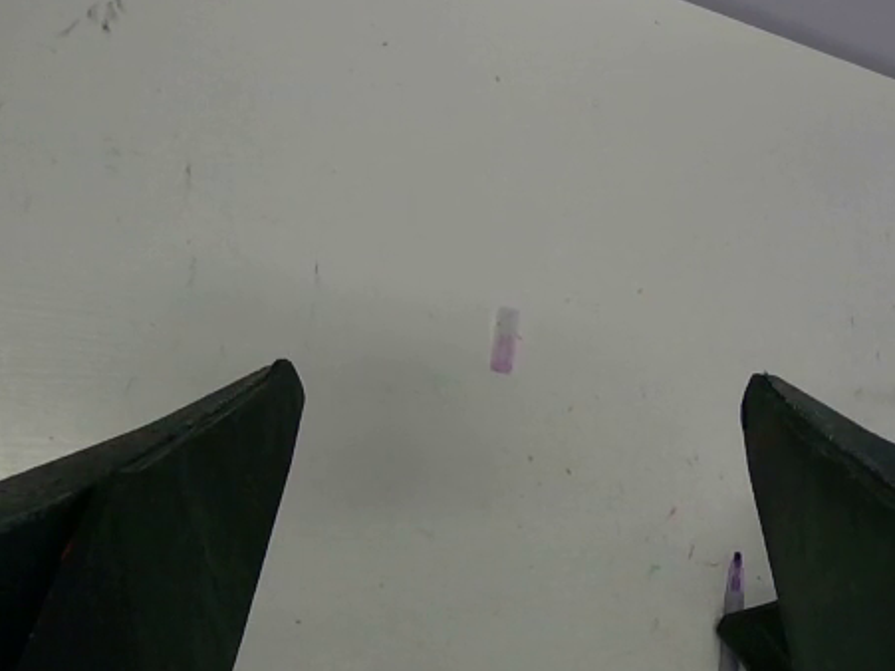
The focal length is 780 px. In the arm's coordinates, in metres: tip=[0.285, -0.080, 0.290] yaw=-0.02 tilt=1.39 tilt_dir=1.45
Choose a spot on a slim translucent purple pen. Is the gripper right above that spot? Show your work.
Slim translucent purple pen: pixel (727, 668)
Spot straight below the gripper: (256, 566)
Error right in the image ≈ 0.283 m
Error up in the image ≈ -0.035 m
Image right, in the arm's axes = (cos(yaw), sin(yaw)) = (cos(-0.02), sin(-0.02)) = (1.000, -0.020)
Image up, in the arm's axes = (-sin(yaw), cos(yaw)) = (0.020, 1.000)
Move = error right × image right + error up × image up = 0.283 × (1.000, -0.020) + (-0.035) × (0.020, 1.000) = (0.282, -0.041) m
Goal = tip + move = (0.285, -0.080) + (0.282, -0.041) = (0.567, -0.121) m
Length of the move = √(0.282² + (-0.041)²) = 0.285 m
Lined up (within 0.02 m)? 0.285 ≥ 0.02, so no
